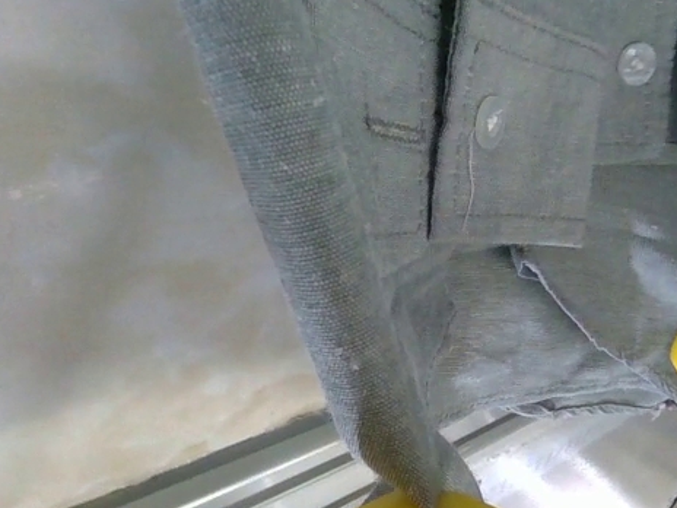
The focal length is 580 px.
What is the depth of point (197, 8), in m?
0.071
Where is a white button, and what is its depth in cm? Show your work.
Pixel: (636, 59)
Opposite edges: (636, 43), (636, 85)
Apparent size = 85 - 43 = 42 px
Real size ≈ 1.1 cm
Distance from the camera = focal length × real size / apparent size = 580 × 1.1 / 42 = 15.2 cm
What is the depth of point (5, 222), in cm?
10.6
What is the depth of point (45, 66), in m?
0.098
